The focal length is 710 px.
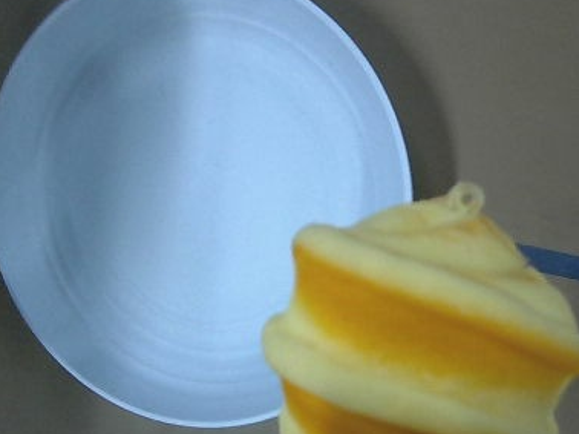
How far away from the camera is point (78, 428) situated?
1.202 feet

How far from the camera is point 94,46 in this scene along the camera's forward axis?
0.329 metres

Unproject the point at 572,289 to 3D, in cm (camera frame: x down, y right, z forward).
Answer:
(3.0, 11.7, 28.6)

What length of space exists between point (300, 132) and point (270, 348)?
0.189 metres

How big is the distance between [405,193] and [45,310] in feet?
0.608

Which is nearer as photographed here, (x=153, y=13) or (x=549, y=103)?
(x=549, y=103)

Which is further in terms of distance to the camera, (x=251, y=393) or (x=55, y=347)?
(x=55, y=347)

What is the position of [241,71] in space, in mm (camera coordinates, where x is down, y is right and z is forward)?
(-64, -21, 320)

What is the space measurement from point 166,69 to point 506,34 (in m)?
0.150

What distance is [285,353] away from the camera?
0.439ft

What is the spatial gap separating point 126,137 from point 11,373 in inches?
5.54

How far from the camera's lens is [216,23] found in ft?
1.048

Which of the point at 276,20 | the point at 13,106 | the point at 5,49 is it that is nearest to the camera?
the point at 276,20

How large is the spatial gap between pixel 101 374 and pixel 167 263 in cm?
6.1

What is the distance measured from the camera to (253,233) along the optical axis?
326 mm

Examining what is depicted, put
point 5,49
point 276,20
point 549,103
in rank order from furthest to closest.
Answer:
point 5,49
point 276,20
point 549,103

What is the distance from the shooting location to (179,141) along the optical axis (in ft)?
1.089

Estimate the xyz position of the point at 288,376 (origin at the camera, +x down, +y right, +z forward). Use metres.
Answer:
(0.030, 0.000, 0.132)

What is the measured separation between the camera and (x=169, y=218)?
1.108 feet

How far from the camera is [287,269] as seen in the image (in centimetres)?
32.2

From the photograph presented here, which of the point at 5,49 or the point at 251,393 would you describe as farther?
the point at 5,49

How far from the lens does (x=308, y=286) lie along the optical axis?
0.136m

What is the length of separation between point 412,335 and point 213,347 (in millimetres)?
219
